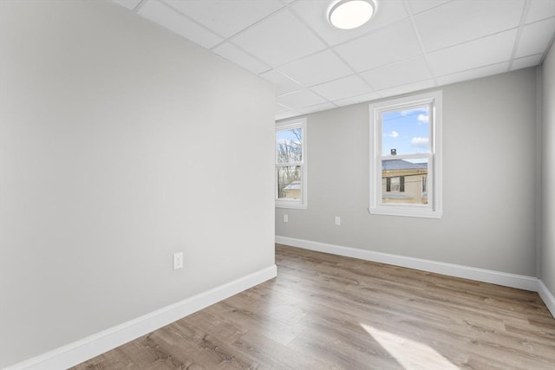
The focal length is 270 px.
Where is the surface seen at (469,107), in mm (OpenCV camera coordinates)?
(2222, -903, 3096)

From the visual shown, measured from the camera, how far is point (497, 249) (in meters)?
2.95

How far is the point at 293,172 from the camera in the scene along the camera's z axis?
4844 mm

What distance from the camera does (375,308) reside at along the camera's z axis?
2.35 meters

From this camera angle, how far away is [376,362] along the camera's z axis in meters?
1.64

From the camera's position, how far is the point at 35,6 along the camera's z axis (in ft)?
4.92

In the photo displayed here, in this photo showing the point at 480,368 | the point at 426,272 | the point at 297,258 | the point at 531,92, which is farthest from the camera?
the point at 297,258

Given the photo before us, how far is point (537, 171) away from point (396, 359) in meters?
2.49

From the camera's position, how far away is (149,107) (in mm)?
2010

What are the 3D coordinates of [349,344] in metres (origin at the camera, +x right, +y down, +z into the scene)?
(0.49, 1.09, 1.83)

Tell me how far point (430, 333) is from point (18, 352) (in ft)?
8.46

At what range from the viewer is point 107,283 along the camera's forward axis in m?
1.77

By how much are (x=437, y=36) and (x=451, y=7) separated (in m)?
0.38

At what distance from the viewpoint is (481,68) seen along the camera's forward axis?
2.78 m

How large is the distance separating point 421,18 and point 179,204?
7.67 feet

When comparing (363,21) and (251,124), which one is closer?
(363,21)

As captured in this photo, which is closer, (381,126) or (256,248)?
(256,248)

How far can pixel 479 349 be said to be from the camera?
69.9 inches

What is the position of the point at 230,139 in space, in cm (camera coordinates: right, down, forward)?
(-47, -46, 265)

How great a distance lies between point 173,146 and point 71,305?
1242 millimetres

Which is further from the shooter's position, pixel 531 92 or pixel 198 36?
pixel 531 92

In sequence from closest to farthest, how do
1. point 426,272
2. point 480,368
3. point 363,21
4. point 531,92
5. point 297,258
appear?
1. point 480,368
2. point 363,21
3. point 531,92
4. point 426,272
5. point 297,258

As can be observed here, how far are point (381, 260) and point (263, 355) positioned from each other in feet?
8.41
